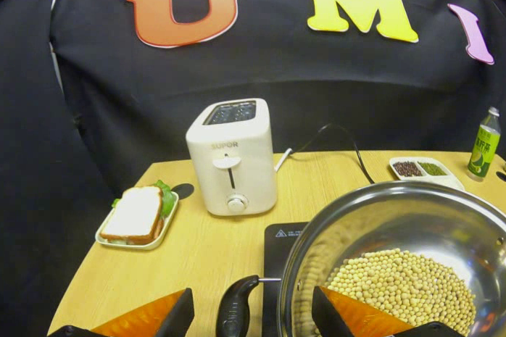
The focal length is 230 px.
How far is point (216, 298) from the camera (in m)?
0.249
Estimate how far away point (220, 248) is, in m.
0.319
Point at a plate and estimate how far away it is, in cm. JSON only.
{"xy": [105, 242], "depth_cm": 31.3}
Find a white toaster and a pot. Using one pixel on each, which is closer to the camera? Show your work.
White toaster: at (227, 137), depth ~ 27.9 cm
Pot: at (430, 220), depth ~ 20.2 cm
Depths: 20.2 < 27.9
Closer: pot
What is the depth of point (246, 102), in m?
0.409
